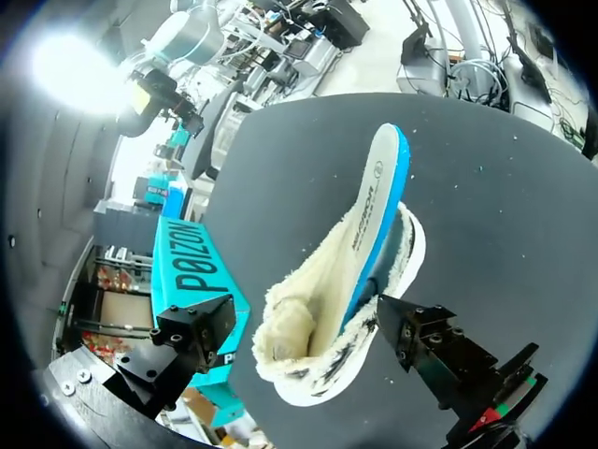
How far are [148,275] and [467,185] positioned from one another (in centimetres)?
423.6

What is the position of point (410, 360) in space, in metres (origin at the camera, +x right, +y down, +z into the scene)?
(0.044, 0.054, 0.060)

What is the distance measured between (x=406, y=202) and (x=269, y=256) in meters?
0.22

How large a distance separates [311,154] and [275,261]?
17.6 cm

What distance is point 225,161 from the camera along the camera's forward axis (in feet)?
1.86

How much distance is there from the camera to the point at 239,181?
1.487 feet

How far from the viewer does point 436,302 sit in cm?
14.2

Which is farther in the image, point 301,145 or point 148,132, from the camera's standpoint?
point 148,132

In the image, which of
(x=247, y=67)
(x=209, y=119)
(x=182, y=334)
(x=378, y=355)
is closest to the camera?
(x=182, y=334)

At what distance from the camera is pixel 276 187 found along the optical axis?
1.107 feet

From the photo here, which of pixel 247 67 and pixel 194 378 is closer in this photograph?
pixel 194 378

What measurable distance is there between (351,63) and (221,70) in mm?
3032

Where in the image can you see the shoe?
(299,327)

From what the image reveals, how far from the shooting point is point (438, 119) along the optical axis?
6.23 inches

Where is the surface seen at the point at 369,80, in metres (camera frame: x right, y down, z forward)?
(0.484, -1.118, 1.108)

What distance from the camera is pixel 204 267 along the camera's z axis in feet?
1.24

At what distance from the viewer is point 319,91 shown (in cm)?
146.8

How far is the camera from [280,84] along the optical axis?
1782 millimetres
